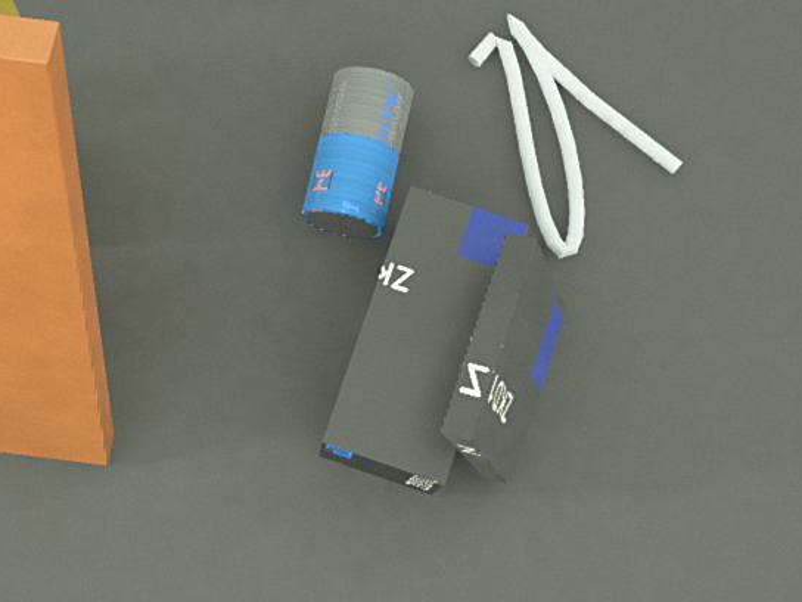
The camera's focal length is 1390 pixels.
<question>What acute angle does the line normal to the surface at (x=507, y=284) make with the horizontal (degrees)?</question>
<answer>about 70°</answer>
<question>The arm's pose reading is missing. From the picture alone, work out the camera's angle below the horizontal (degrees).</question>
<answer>about 77°</answer>
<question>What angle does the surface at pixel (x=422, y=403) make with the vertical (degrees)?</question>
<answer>about 90°</answer>
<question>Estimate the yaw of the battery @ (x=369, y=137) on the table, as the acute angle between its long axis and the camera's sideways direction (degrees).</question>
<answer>about 78°</answer>
